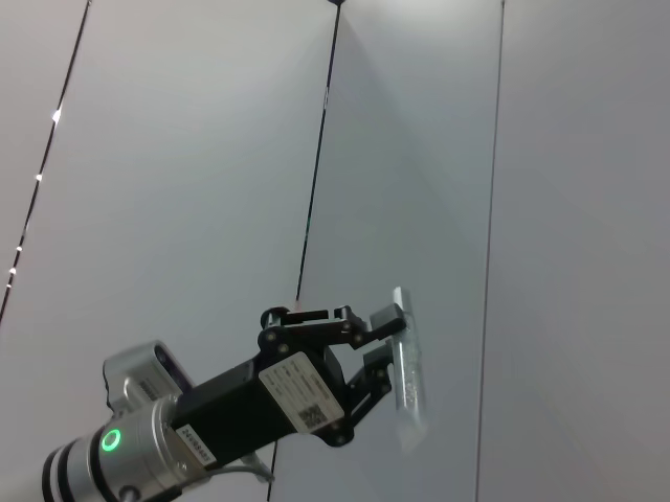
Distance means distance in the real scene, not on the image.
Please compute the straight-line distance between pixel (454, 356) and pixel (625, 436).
Approx. 0.214 m.
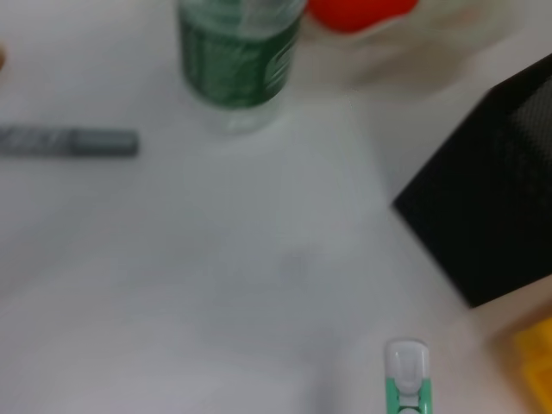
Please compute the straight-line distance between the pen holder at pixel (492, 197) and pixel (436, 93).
Approx. 0.128 m.
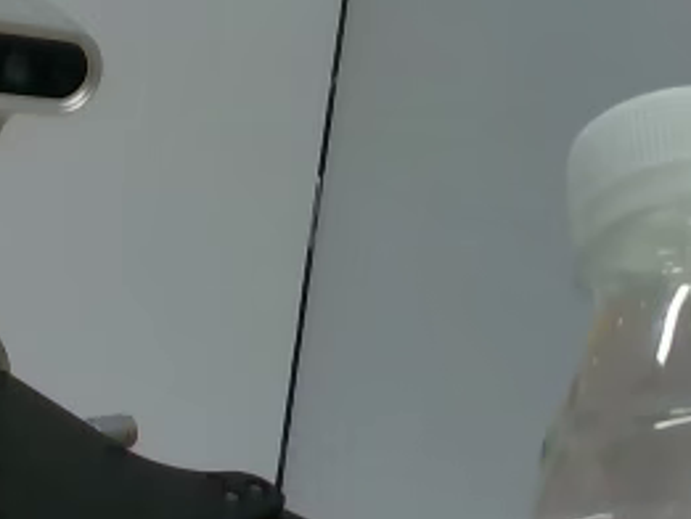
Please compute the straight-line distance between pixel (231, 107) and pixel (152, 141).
Approx. 0.056 m.
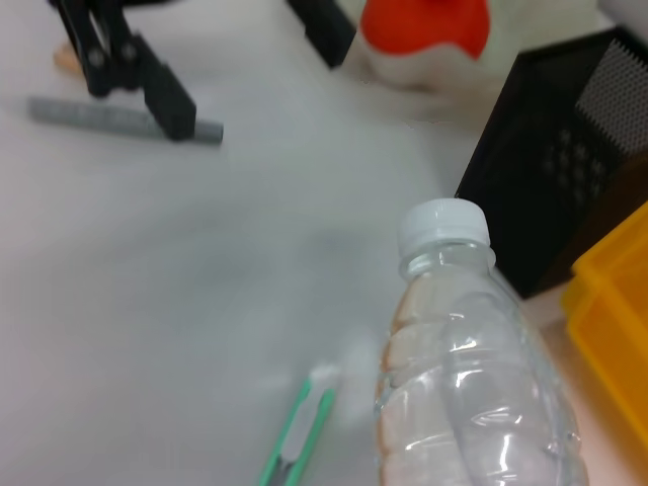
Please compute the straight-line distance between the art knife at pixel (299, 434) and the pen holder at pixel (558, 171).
Approx. 0.167 m.
